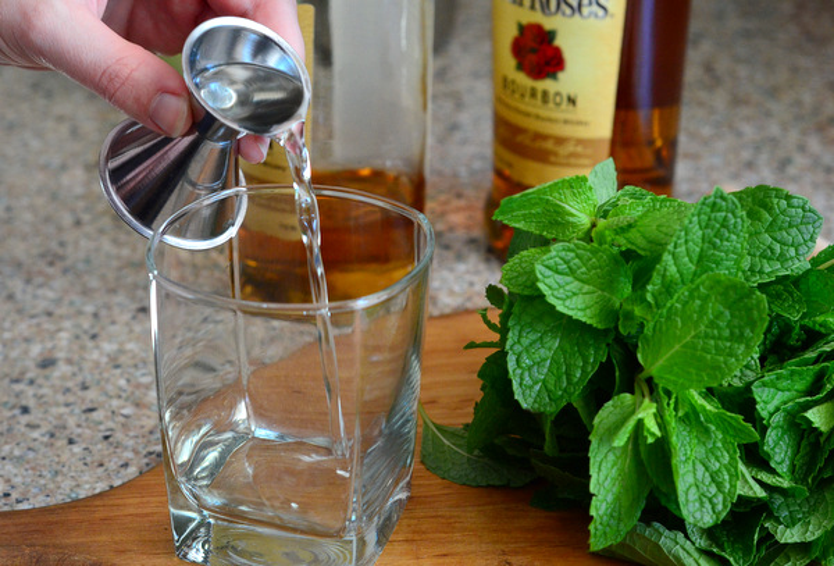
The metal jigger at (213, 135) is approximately 3.5 cm in width.
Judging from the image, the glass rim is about 7.9 cm long.
